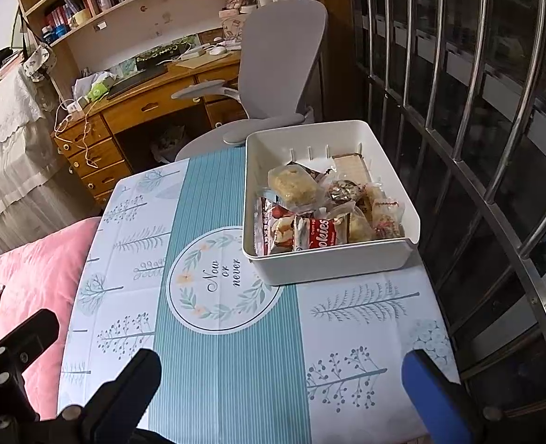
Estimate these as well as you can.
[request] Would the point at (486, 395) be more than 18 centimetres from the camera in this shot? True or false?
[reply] True
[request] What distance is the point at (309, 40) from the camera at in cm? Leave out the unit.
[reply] 72.2
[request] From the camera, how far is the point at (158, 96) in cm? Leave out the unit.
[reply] 116.9
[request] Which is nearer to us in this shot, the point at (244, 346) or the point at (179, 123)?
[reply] point at (244, 346)
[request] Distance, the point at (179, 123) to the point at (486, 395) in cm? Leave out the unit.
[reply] 197.5
